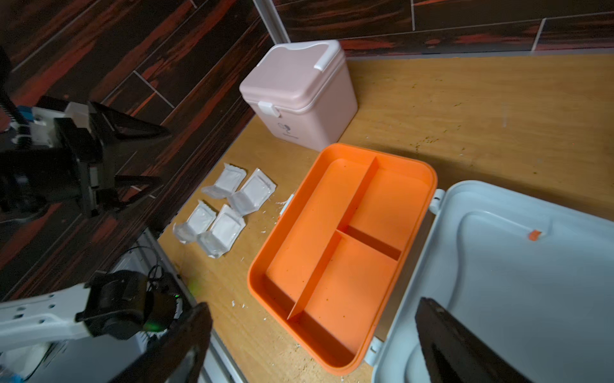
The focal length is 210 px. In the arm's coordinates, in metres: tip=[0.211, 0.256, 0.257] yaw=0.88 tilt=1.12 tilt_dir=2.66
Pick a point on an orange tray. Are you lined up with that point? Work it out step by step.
Orange tray: pixel (327, 265)
Spot straight below the gripper: (368, 331)
Error right in the image ≈ -0.043 m
Error up in the image ≈ 0.064 m
Image right, in the arm's axes = (cos(yaw), sin(yaw)) = (cos(0.88), sin(0.88)) = (0.637, 0.771)
Image up, in the arm's axes = (-sin(yaw), cos(yaw)) = (-0.771, 0.637)
Move = error right * image right + error up * image up = -0.043 * (0.637, 0.771) + 0.064 * (-0.771, 0.637) = (-0.077, 0.008) m
Goal = tip + move = (0.211, 0.256) + (-0.077, 0.008) = (0.134, 0.264) m
Length of the move = sqrt((-0.077)^2 + 0.008^2) = 0.077 m
Lined up (within 0.02 m)? 0.077 >= 0.02, so no
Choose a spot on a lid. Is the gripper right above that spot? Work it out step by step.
Lid: pixel (523, 283)
Spot straight below the gripper: (368, 331)
Error right in the image ≈ 0.134 m
Error up in the image ≈ 0.033 m
Image right, in the arm's axes = (cos(yaw), sin(yaw)) = (cos(0.88), sin(0.88)) = (0.637, 0.771)
Image up, in the arm's axes = (-sin(yaw), cos(yaw)) = (-0.771, 0.637)
Move = error right * image right + error up * image up = 0.134 * (0.637, 0.771) + 0.033 * (-0.771, 0.637) = (0.060, 0.124) m
Goal = tip + move = (0.211, 0.256) + (0.060, 0.124) = (0.271, 0.380) m
Length of the move = sqrt(0.060^2 + 0.124^2) = 0.138 m
Lined up (within 0.02 m)? 0.138 >= 0.02, so no
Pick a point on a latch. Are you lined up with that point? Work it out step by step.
Latch: pixel (436, 202)
Spot straight below the gripper: (368, 331)
Error right in the image ≈ 0.083 m
Error up in the image ≈ 0.101 m
Image right, in the arm's axes = (cos(yaw), sin(yaw)) = (cos(0.88), sin(0.88)) = (0.637, 0.771)
Image up, in the arm's axes = (-sin(yaw), cos(yaw)) = (-0.771, 0.637)
Move = error right * image right + error up * image up = 0.083 * (0.637, 0.771) + 0.101 * (-0.771, 0.637) = (-0.025, 0.128) m
Goal = tip + move = (0.211, 0.256) + (-0.025, 0.128) = (0.186, 0.384) m
Length of the move = sqrt((-0.025)^2 + 0.128^2) = 0.130 m
Lined up (within 0.02 m)? 0.130 >= 0.02, so no
